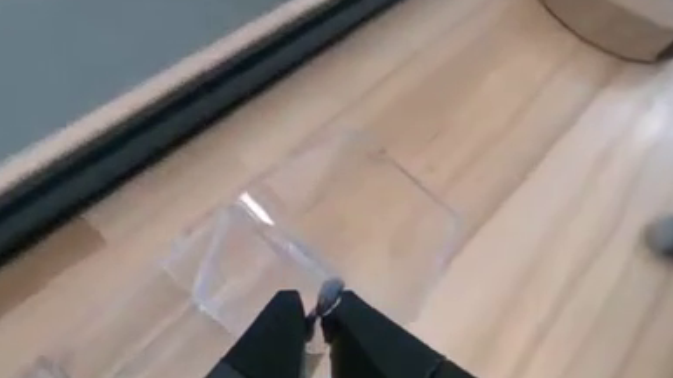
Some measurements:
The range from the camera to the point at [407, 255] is 27.9 cm.
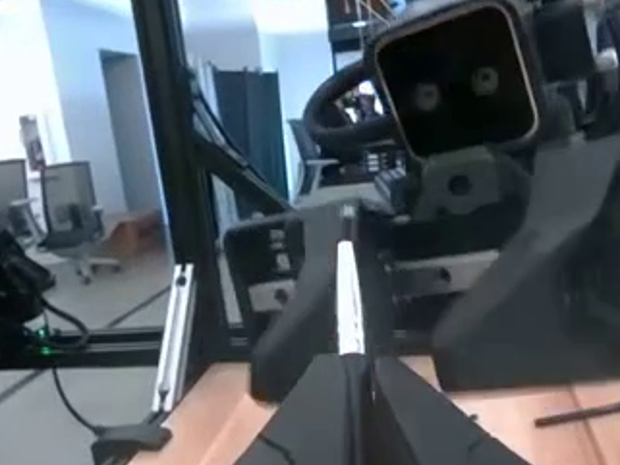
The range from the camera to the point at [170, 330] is 58.0 cm.
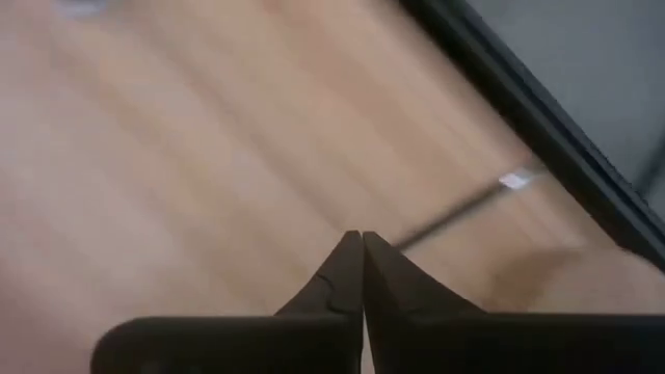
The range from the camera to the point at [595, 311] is 18.1 cm.
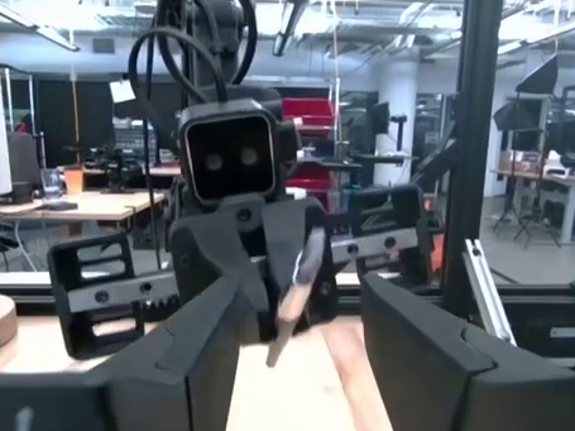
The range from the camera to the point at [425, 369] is 7.3 cm.
